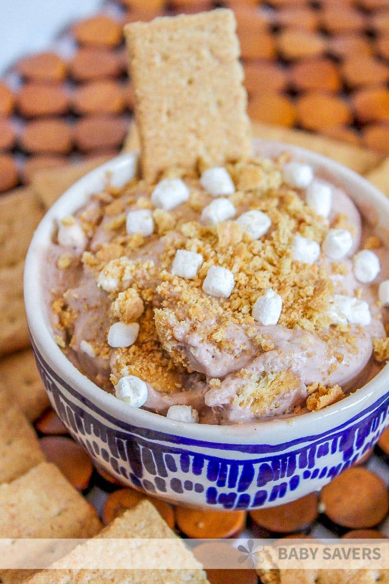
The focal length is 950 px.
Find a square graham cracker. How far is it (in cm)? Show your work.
Pixel: (187, 91)
Edges: (182, 15), (193, 167)
Size in pixels = √((193 − 182)² + (167 − 15)²) = 152 px
True size ≈ 4.5 cm
Distance from the camera = focal length × true size ÷ size in pixels = 950 × 4.5 ÷ 152 = 28.1 cm
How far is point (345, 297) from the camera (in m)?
0.25
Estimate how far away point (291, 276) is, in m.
0.25
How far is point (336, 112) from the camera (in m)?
0.37
